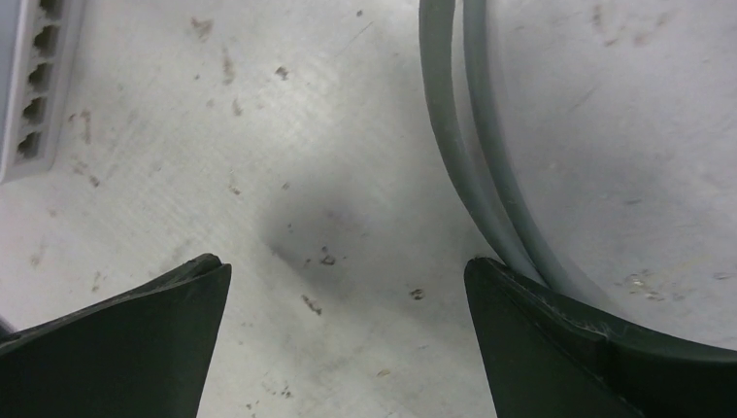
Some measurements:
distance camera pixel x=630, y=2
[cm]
11.5 centimetres.
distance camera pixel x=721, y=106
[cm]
11.8 centimetres.
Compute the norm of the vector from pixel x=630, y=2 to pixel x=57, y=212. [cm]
23.7 centimetres.
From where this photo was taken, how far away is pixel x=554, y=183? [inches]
5.3 inches.
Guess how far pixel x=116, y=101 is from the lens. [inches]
6.4 inches.
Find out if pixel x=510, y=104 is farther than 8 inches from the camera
No.
